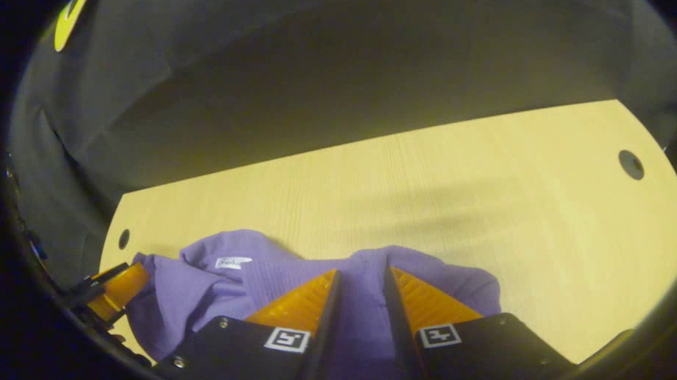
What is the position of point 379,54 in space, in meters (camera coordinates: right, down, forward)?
(0.038, -0.149, 0.192)

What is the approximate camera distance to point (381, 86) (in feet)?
0.747

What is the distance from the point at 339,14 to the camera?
0.504 feet

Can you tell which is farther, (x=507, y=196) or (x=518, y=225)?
(x=507, y=196)

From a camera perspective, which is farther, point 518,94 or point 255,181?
point 255,181

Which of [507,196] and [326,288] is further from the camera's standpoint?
[507,196]

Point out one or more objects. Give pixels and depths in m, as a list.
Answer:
- garment (359, 278): 0.161 m

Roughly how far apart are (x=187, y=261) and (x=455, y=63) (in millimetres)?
388

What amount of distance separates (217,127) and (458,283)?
1.105 feet

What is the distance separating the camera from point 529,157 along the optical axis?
0.200 meters

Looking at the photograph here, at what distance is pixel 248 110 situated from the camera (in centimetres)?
26.0

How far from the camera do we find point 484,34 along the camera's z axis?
15.2cm

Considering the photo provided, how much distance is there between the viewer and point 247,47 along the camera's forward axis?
183 mm

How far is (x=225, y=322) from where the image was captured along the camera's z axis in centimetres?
7.4

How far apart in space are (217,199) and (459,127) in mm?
361

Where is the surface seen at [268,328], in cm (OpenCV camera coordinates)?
(-2.9, 6.2, 7.5)

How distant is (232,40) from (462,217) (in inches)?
11.71

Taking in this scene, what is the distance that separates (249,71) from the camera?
210mm
